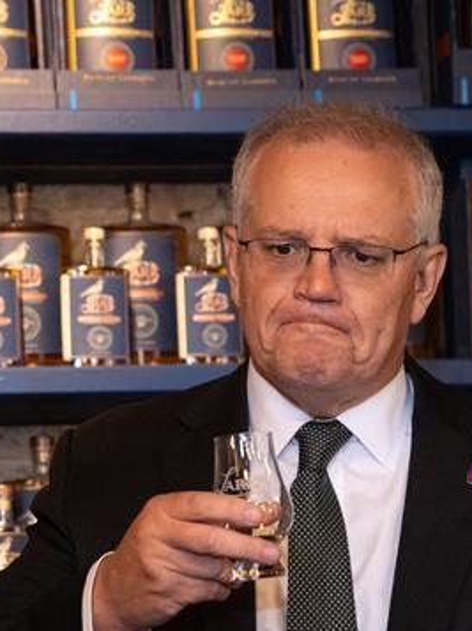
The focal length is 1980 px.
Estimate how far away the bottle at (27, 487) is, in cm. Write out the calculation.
Opposite edges: (46, 433), (13, 524)
True size ≈ 14.2 cm
Size in the image = √((46 - 13)² + (524 - 433)²) = 97 px
Depth = focal length · true size / size in the image = 1980 · 14.2 / 97 = 289.9 cm
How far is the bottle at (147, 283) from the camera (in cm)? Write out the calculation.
Opposite edges: (143, 182), (151, 363)
True size ≈ 26.5 cm
Size in the image = √((151 - 143)² + (363 - 182)²) = 181 px
Depth = focal length · true size / size in the image = 1980 · 26.5 / 181 = 289.9 cm
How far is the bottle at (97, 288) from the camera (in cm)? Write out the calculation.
Opposite edges: (90, 226), (97, 366)
True size ≈ 19.9 cm
Size in the image = √((97 - 90)² + (366 - 226)²) = 140 px
Depth = focal length · true size / size in the image = 1980 · 19.9 / 140 = 281.4 cm
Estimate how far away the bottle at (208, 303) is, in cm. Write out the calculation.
Opposite edges: (201, 226), (211, 363)
True size ≈ 19.7 cm
Size in the image = √((211 - 201)² + (363 - 226)²) = 137 px
Depth = focal length · true size / size in the image = 1980 · 19.7 / 137 = 284.7 cm
